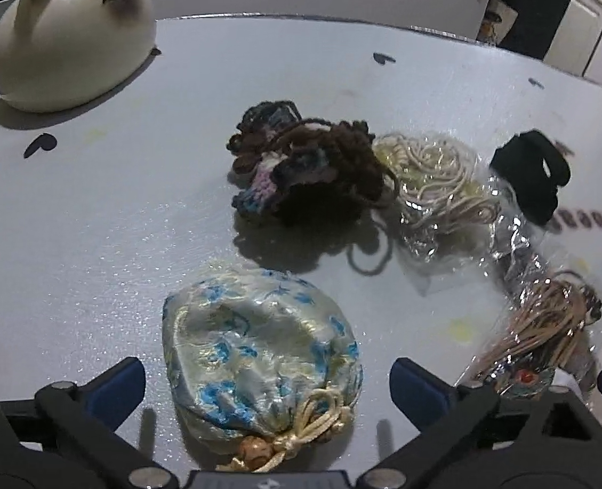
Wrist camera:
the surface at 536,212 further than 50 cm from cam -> No
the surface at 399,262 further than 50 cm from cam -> No
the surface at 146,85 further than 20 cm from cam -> Yes
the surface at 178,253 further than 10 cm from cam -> Yes
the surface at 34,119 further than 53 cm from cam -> No
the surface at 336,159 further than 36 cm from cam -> No
